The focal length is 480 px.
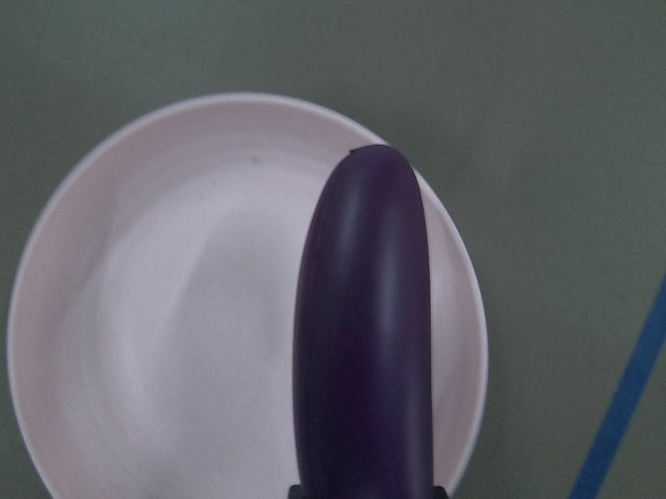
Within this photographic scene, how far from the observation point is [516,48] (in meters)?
0.23

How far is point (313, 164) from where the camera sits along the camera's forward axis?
22.2 centimetres

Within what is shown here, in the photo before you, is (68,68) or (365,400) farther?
(68,68)

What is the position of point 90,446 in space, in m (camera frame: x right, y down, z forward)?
(-0.106, 0.085, 0.210)

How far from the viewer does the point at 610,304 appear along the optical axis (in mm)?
213

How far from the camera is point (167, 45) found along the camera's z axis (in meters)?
0.24

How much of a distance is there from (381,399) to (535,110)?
165 millimetres

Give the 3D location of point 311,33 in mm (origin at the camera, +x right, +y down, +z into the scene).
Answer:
(-10, -107, 237)

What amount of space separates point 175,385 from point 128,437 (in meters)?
0.03

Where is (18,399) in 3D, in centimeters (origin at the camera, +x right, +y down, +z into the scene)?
(-13.2, 6.2, 20.1)

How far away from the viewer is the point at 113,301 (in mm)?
226

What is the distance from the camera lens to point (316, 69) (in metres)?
0.23

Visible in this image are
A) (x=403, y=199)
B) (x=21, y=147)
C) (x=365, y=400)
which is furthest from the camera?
(x=21, y=147)

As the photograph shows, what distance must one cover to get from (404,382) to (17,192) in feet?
0.73

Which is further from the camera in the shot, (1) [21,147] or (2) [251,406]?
(1) [21,147]

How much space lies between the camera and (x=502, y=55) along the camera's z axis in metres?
0.23

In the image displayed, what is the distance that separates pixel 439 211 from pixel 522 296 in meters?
0.06

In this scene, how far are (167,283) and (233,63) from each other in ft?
0.37

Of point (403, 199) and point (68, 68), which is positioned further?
point (68, 68)

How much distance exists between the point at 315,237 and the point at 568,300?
13.5 centimetres

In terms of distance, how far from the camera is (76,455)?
0.20 meters

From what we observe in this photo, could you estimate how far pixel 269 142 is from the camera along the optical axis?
8.71 inches

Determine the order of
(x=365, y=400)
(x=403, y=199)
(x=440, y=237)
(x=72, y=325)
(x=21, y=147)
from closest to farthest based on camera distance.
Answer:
(x=365, y=400)
(x=403, y=199)
(x=440, y=237)
(x=72, y=325)
(x=21, y=147)
